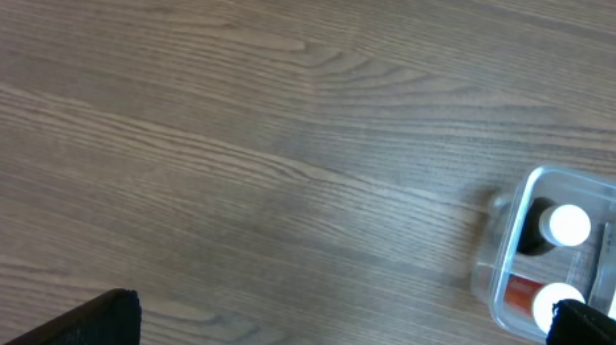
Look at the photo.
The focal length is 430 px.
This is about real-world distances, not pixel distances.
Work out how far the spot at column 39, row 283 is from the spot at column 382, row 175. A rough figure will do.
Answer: roughly 14 inches
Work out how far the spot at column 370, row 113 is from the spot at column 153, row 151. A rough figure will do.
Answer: roughly 9 inches
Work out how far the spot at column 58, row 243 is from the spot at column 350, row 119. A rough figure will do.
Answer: roughly 12 inches
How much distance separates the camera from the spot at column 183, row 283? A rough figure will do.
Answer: roughly 17 inches
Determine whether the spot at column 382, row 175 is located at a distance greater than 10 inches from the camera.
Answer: yes
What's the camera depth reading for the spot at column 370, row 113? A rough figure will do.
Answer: roughly 17 inches
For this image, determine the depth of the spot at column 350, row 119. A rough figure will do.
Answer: roughly 17 inches
